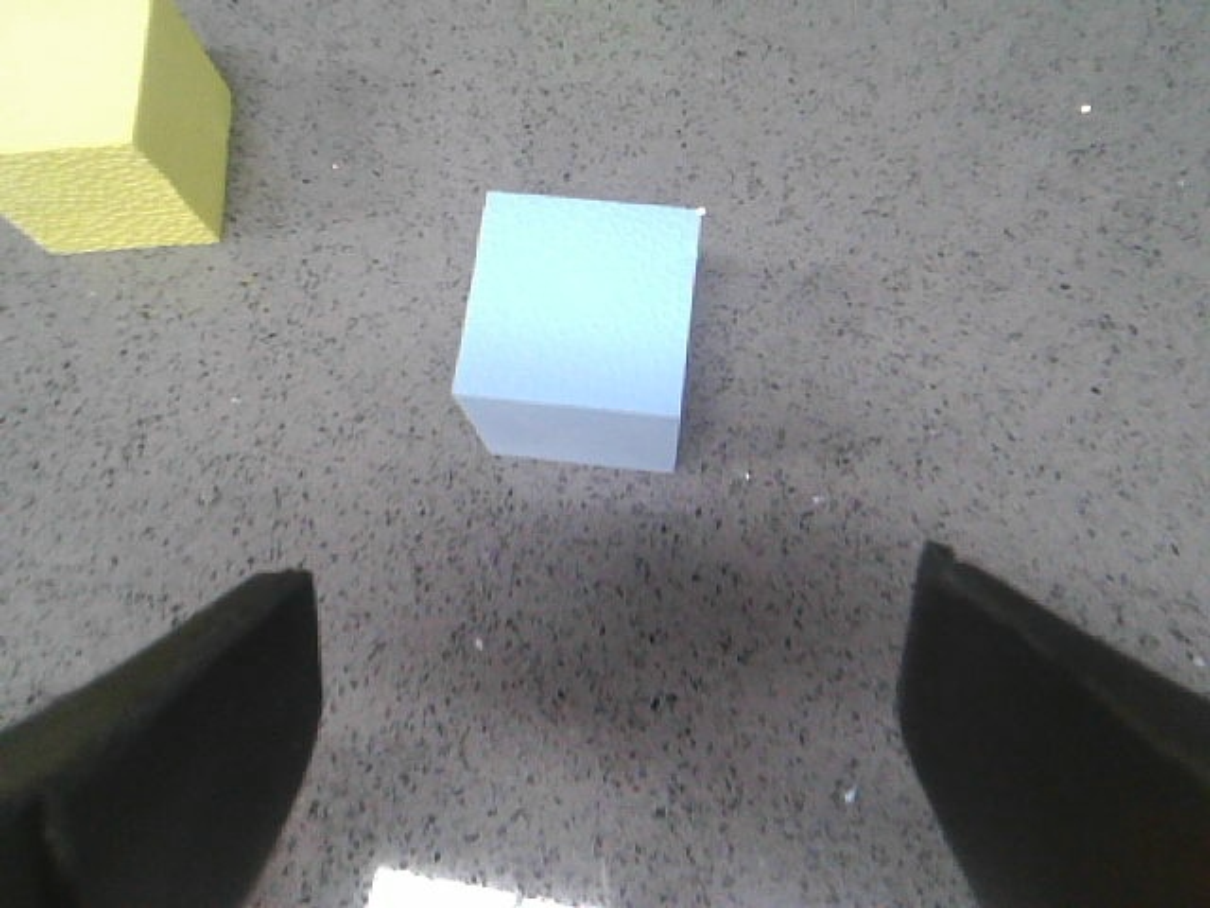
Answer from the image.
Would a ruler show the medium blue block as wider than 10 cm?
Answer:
No.
